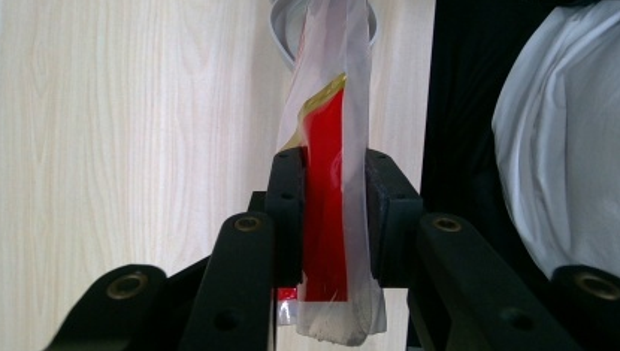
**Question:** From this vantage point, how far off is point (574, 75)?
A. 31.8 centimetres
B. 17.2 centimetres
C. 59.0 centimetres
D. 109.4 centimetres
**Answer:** A

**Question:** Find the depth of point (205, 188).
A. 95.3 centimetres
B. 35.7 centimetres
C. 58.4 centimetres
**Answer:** B

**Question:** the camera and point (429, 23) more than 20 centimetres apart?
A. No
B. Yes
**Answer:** B

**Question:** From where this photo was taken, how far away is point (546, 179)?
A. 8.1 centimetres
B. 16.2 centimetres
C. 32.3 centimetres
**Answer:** C

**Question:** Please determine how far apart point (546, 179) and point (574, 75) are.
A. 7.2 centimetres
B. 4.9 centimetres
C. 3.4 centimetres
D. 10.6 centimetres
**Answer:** D

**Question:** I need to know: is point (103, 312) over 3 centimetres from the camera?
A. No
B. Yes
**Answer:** B

